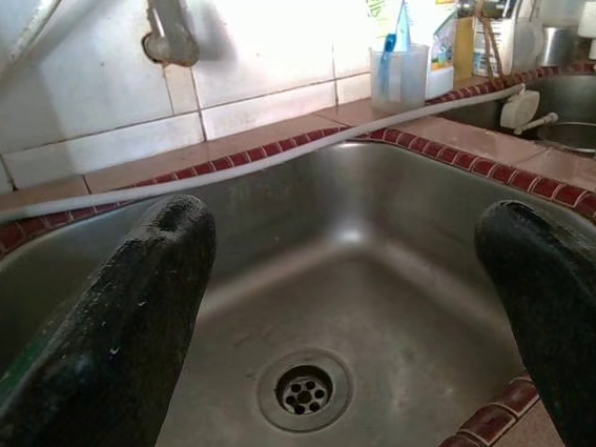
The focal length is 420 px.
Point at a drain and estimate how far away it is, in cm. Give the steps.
Position in the image: (304, 388)
Edge pixels: (259, 391), (349, 391)
Span in pixels = 349 - 259 = 90 px
True span ≈ 8.1 cm
Depth = focal length × true span / span in pixels = 420 × 8.1 / 90 = 37.8 cm
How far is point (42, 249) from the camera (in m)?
0.338
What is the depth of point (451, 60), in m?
0.578
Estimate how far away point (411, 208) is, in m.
0.472
